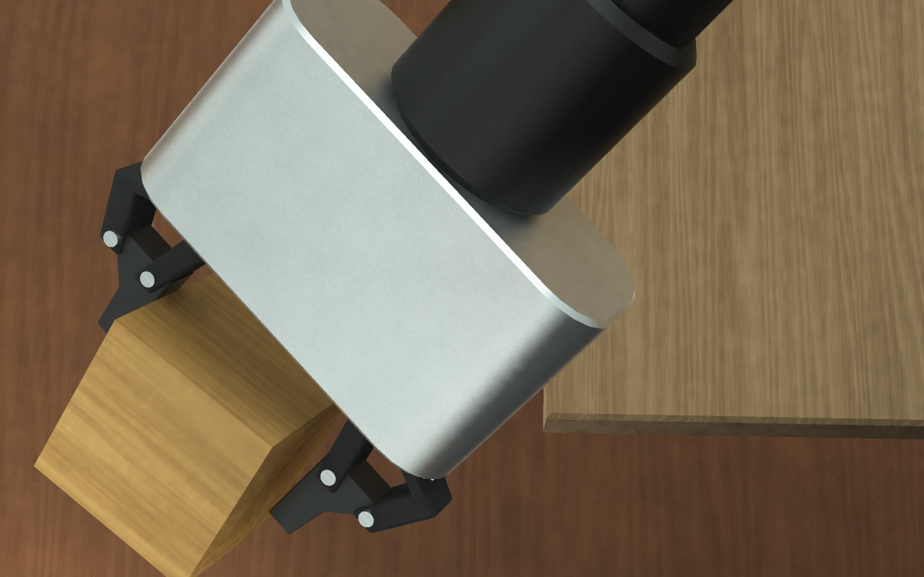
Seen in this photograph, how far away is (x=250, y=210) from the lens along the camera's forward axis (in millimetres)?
379

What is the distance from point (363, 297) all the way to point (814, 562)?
1.015m

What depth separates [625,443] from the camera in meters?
1.337

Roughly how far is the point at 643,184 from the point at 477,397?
0.235 meters

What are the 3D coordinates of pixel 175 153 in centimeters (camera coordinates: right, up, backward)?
(-7.1, 3.4, -38.5)

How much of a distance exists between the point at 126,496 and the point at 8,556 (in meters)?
0.965

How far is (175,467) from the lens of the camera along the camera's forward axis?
0.406 metres

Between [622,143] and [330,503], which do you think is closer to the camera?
[330,503]

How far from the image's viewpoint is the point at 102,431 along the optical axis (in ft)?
1.352

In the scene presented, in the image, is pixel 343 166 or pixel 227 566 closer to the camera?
pixel 343 166

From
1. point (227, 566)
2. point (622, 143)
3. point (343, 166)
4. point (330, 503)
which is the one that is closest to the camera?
point (343, 166)

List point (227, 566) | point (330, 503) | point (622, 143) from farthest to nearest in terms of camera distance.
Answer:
1. point (227, 566)
2. point (622, 143)
3. point (330, 503)

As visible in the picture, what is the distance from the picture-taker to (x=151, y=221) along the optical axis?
0.429 m

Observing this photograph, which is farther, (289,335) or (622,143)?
(622,143)

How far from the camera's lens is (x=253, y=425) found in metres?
0.397

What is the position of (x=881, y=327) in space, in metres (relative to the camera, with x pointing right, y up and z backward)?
(0.155, -0.015, -0.571)

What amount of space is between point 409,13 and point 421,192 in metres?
1.118

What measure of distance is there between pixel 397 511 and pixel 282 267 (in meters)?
0.075

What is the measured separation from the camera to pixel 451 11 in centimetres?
36.0

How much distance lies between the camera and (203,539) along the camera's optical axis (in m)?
0.409

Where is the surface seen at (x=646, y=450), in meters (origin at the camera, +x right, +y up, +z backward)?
(0.160, -0.140, -1.336)

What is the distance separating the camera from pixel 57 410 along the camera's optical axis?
1.351 metres

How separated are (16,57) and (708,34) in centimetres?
99.1
